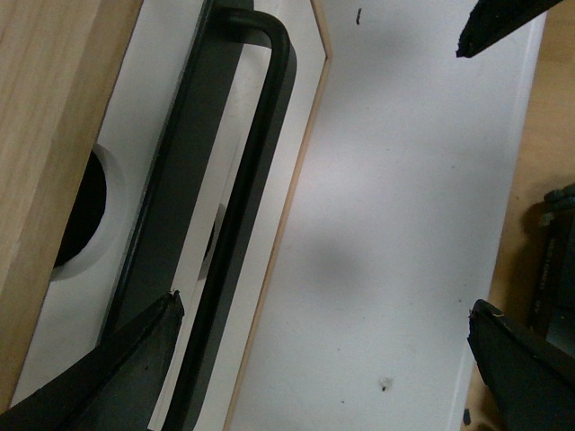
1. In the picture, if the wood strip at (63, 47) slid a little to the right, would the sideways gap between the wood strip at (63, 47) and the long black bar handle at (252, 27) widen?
no
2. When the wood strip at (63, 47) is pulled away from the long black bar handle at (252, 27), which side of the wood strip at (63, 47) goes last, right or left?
right
